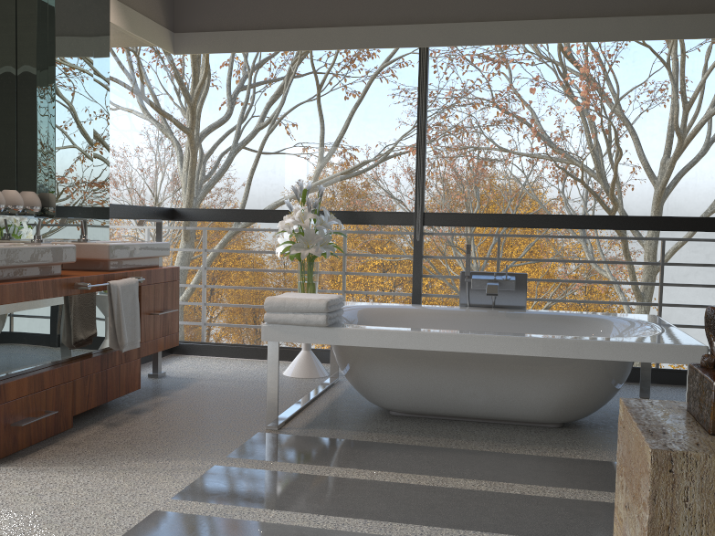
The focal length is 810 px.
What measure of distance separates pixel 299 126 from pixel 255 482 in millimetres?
5251

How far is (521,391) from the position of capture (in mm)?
3859

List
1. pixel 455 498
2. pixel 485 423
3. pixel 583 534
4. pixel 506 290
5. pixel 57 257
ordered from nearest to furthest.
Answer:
pixel 583 534, pixel 455 498, pixel 57 257, pixel 485 423, pixel 506 290

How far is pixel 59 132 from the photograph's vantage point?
4.35 metres

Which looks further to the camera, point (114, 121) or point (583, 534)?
point (114, 121)

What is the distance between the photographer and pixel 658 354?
346 cm

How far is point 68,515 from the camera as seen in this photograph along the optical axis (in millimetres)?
2612

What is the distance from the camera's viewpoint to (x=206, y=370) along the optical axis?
534cm

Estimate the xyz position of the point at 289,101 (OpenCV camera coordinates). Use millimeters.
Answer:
(-657, -1610, 7865)

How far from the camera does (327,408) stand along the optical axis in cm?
430

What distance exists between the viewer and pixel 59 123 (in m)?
4.35

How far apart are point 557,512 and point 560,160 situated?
639 inches

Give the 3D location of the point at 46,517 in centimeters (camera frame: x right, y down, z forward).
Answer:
(-101, 81, 259)

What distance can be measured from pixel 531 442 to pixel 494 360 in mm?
409

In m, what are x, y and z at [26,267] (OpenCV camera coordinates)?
(-1.46, 0.00, 3.52)

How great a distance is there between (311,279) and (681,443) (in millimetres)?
4224

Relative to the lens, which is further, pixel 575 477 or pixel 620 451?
pixel 575 477

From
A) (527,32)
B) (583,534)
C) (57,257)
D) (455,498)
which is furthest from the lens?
(527,32)

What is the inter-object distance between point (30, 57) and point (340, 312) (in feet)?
7.18

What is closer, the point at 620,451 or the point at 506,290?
the point at 620,451

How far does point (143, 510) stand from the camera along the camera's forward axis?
2.68 meters

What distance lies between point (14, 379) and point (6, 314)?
0.27 metres

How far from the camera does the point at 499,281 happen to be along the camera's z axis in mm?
4868
